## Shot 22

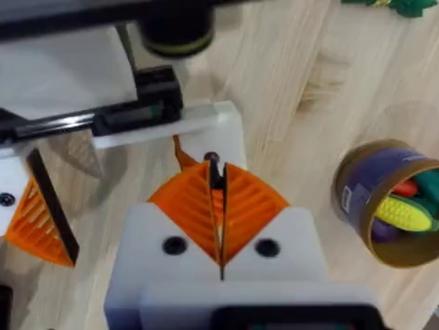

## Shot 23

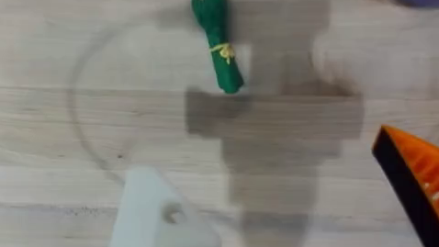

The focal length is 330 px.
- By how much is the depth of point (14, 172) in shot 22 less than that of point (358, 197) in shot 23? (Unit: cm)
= 17.2
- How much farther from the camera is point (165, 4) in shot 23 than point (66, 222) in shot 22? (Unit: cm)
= 12.5
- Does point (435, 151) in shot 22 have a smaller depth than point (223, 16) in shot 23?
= No.
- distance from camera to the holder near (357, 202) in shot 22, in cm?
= 40.0
